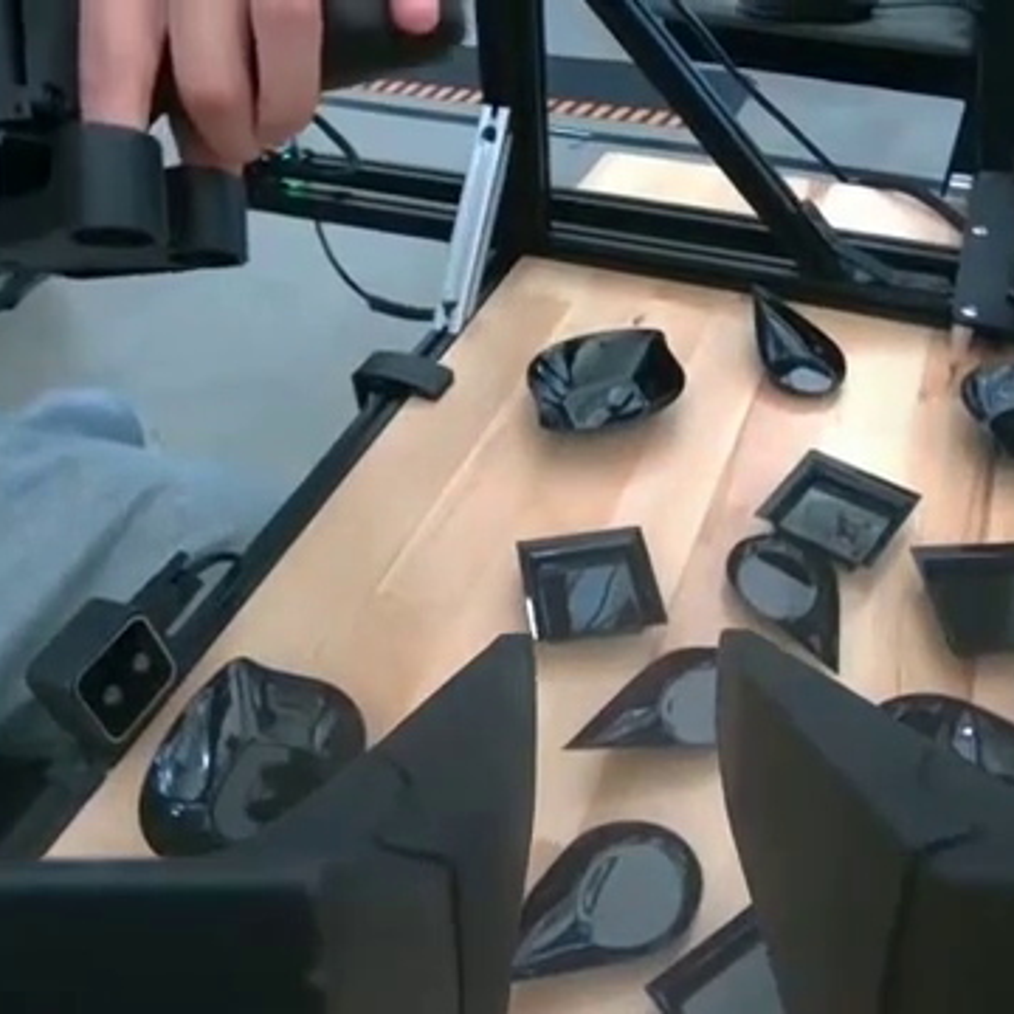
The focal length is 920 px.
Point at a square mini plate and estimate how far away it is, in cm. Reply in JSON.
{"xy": [590, 573], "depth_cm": 44.1}
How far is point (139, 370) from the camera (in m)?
2.034
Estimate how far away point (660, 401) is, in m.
0.522
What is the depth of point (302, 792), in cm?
36.1
